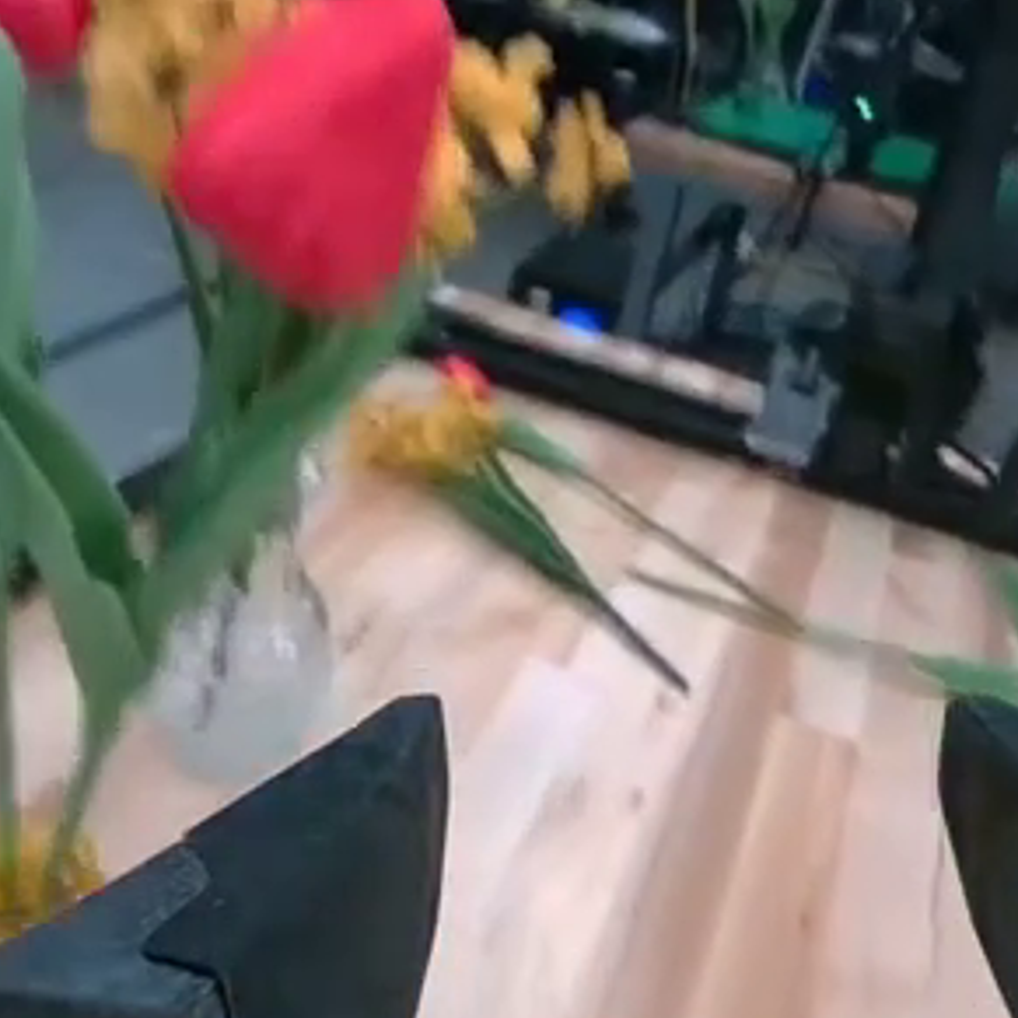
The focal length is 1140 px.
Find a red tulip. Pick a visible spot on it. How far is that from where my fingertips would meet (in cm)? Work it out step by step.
Where the fingertips would meet: pixel (697, 755), depth ≈ 11.0 cm
Red tulip: pixel (306, 145), depth ≈ 14.4 cm
Forward = object depth - fingertip depth = 14.4 - 11.0 = 3.4 cm
Right of the fingertips ≈ -4.6 cm
Down from the fingertips ≈ -7.1 cm
Total distance = √(forward² + right² + down²) = √(3.4² + (-4.6)² + (-7.1)²) = 9.1 cm
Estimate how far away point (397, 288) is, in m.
0.178
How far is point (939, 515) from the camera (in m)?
0.840
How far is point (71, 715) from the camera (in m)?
0.481
